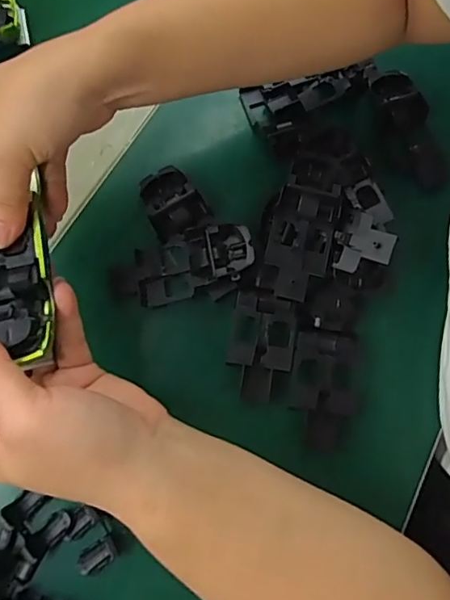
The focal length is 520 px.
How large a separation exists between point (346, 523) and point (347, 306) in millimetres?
129

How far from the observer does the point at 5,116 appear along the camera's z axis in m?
0.252

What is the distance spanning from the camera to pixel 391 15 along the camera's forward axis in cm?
28.1

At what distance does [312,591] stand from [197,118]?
1.028 ft

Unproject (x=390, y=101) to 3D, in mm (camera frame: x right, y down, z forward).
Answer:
(135, -163, 384)

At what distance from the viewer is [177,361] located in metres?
0.378

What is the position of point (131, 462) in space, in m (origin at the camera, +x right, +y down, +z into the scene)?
(-0.041, 0.068, 0.263)

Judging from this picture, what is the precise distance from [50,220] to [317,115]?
21.4cm

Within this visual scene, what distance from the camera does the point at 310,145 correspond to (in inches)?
13.90

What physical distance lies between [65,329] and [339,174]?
0.683 ft

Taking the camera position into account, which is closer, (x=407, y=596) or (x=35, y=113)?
(x=35, y=113)

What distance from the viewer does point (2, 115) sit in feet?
0.827

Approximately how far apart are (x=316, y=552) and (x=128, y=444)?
0.114 m

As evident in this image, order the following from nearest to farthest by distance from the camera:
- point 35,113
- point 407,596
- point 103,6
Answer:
1. point 35,113
2. point 407,596
3. point 103,6

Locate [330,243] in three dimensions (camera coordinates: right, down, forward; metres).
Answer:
(0.076, -0.044, 0.365)

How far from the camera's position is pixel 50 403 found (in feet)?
0.831

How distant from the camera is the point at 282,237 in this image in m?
0.368

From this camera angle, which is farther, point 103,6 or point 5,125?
point 103,6

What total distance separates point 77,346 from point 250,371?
11.6cm

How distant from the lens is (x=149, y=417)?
29.0 centimetres

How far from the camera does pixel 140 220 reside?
39.5 centimetres

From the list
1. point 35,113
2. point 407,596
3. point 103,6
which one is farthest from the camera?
point 103,6
